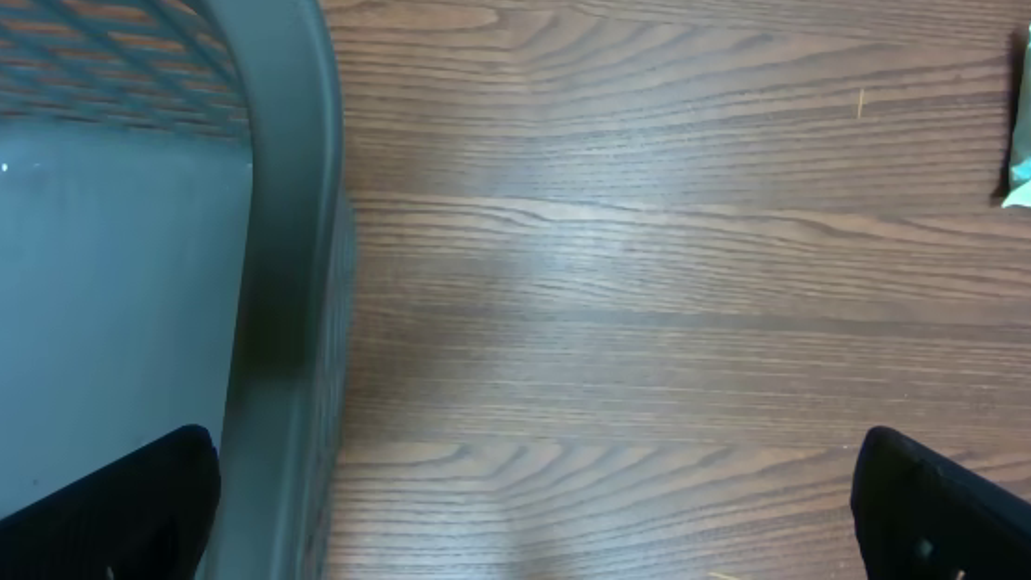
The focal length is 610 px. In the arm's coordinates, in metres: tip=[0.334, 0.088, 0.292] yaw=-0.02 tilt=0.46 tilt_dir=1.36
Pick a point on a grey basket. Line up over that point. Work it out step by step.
Grey basket: at (138, 103)
Spot straight below the gripper: (480, 298)
Error right in the image ≈ -0.169 m
Error up in the image ≈ 0.102 m
Image right, in the arm's axes = (cos(yaw), sin(yaw)) = (cos(-0.02), sin(-0.02)) = (1.000, -0.020)
Image up, in the arm's axes = (-sin(yaw), cos(yaw)) = (0.020, 1.000)
Move = error right · image right + error up · image up = -0.169 · (1.000, -0.020) + 0.102 · (0.020, 1.000) = (-0.167, 0.105) m
Goal = tip + move = (0.334, 0.088) + (-0.167, 0.105) = (0.167, 0.193) m
Length of the move = √((-0.167)² + 0.105²) = 0.197 m
Lined up to begin with (within 0.02 m)? 0.197 ≥ 0.02, so no
